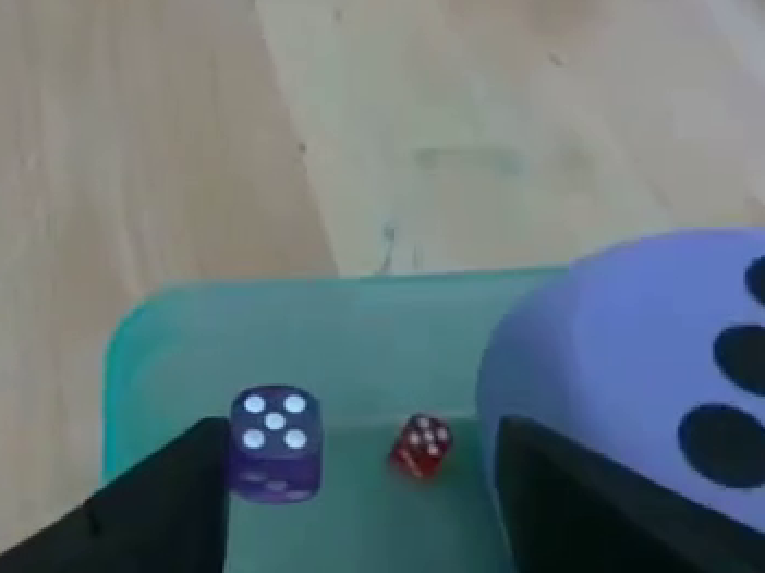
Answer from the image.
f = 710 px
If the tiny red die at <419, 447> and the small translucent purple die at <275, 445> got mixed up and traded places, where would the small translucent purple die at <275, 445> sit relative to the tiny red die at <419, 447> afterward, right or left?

right

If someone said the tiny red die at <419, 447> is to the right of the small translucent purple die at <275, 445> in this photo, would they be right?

yes

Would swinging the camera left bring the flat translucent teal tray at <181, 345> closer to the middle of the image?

yes

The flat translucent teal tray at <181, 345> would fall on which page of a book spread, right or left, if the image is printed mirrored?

right

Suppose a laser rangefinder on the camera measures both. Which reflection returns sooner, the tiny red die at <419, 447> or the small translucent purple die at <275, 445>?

the small translucent purple die

